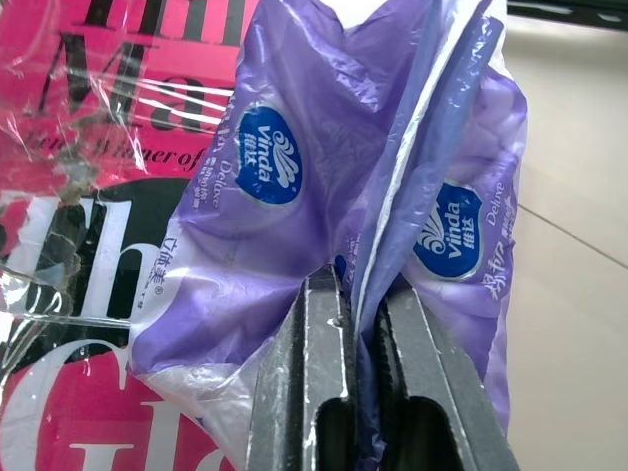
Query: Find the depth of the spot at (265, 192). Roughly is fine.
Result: It's about 0.11 m away.
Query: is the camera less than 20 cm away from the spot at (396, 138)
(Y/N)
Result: Y
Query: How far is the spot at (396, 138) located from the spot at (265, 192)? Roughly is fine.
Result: Around 0.04 m.
